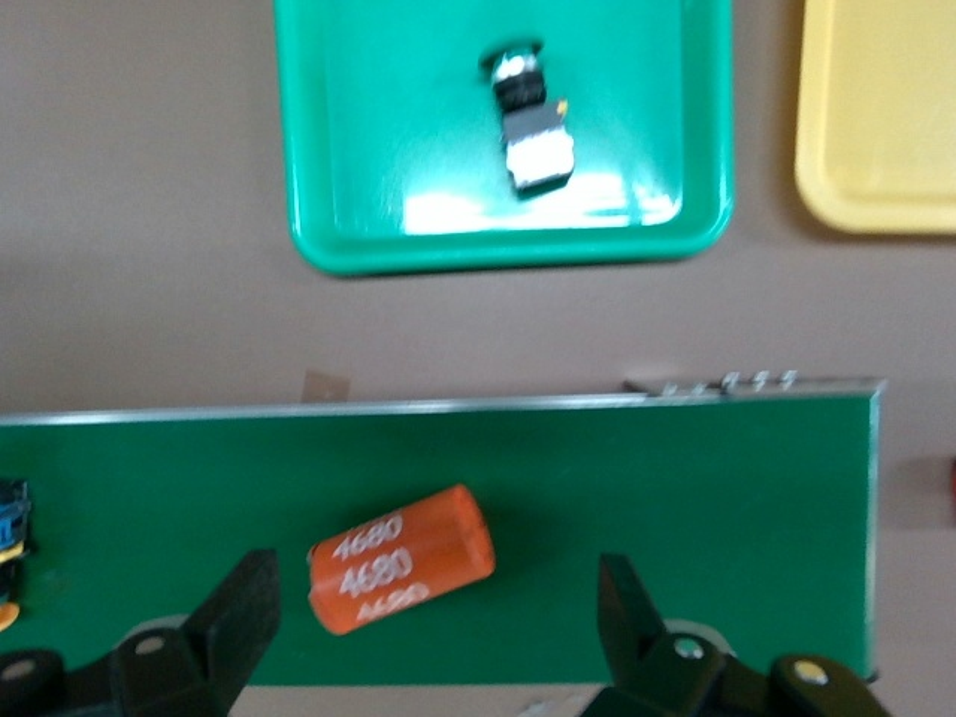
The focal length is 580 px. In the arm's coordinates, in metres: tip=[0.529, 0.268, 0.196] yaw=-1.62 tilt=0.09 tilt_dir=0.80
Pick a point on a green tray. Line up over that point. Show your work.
Green tray: pixel (396, 175)
Spot straight below the gripper: (475, 463)
Error right in the image ≈ -0.051 m
Error up in the image ≈ 0.162 m
Image right, in the arm's axes = (cos(yaw), sin(yaw)) = (cos(-1.62), sin(-1.62)) = (-0.049, -0.999)
Image up, in the arm's axes = (-sin(yaw), cos(yaw)) = (0.999, -0.049)
Move = error right × image right + error up × image up = -0.051 × (-0.049, -0.999) + 0.162 × (0.999, -0.049) = (0.164, 0.043) m
Goal = tip + move = (0.529, 0.268) + (0.164, 0.043) = (0.693, 0.311) m
Distance to move = √(0.164² + 0.043²) = 0.170 m
Lined up before moving (within 0.02 m)? 0.170 ≥ 0.02, so no
